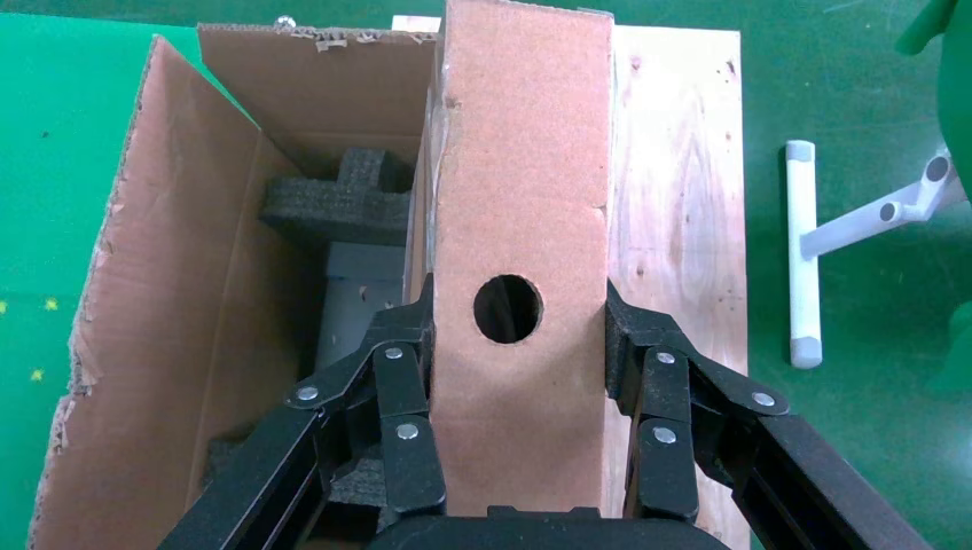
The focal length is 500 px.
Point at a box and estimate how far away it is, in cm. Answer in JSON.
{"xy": [522, 206], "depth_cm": 14.1}
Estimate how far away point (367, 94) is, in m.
0.432
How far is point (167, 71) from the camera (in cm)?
35.8
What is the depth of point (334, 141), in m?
0.507
